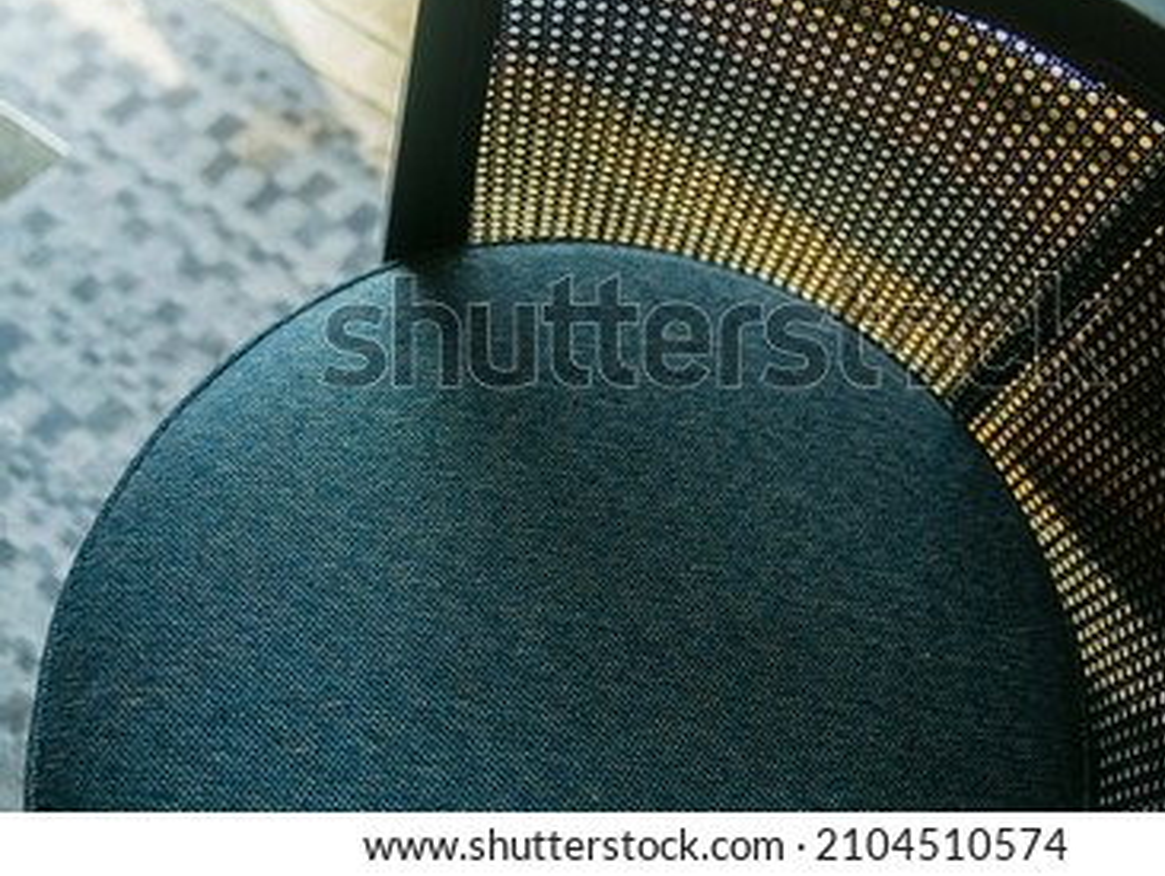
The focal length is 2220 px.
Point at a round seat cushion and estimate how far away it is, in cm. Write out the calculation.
Pixel: (555, 562)
Opposite edges: (77, 562), (1042, 562)
Apparent size = 1042 − 77 = 965 px
Actual size ≈ 46.0 cm
Distance from the camera = focal length × actual size / apparent size = 2220 × 46.0 / 965 = 105.8 cm
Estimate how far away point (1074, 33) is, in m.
0.96
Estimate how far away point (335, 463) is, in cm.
107.1
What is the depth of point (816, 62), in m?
1.05
